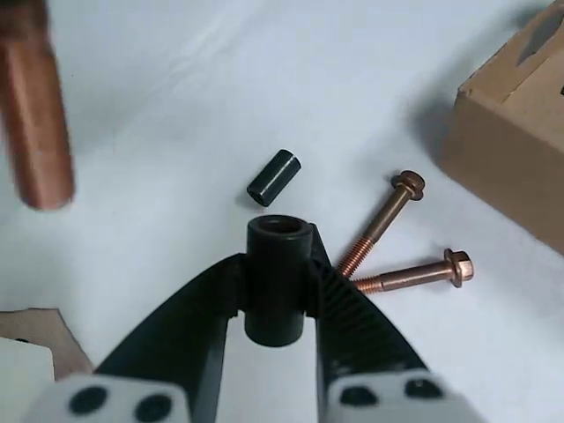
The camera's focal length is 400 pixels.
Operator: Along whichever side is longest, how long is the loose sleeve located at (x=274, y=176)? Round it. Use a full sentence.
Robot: The length of the loose sleeve located at (x=274, y=176) is about 4 cm.
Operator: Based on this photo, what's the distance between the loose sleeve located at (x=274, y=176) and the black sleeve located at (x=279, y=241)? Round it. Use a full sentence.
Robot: From the loose sleeve located at (x=274, y=176) to the black sleeve located at (x=279, y=241) it is 13 cm.
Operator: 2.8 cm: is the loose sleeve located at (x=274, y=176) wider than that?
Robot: No.
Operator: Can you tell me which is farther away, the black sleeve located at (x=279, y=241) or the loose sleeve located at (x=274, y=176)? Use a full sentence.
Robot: Out of the black sleeve located at (x=279, y=241) and the loose sleeve located at (x=274, y=176), the one further from the camera is the loose sleeve.
